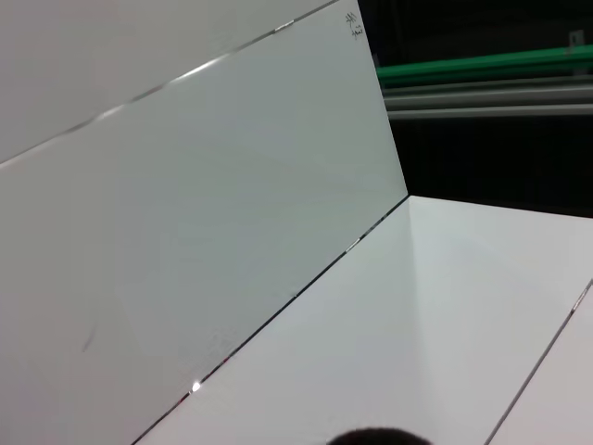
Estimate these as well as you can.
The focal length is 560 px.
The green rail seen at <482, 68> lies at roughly 140 centimetres from the camera.
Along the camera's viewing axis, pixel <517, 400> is 60 centimetres out.
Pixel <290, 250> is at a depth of 88 centimetres.
